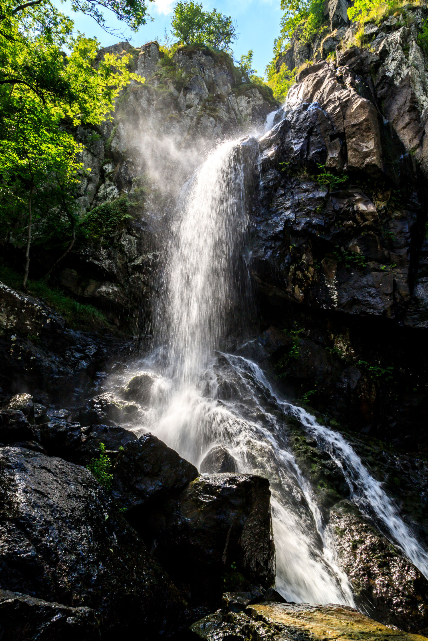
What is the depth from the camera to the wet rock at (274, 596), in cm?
351.8
